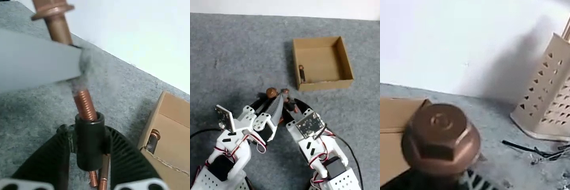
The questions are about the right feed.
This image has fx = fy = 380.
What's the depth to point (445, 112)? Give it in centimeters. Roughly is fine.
11 cm

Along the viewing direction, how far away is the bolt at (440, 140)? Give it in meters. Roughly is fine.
0.11 m

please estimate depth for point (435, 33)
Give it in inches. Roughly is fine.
22 in

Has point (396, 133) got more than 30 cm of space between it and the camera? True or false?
true

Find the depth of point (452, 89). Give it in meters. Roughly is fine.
0.62 m

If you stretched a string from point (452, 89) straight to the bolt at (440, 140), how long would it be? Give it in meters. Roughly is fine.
0.52 m

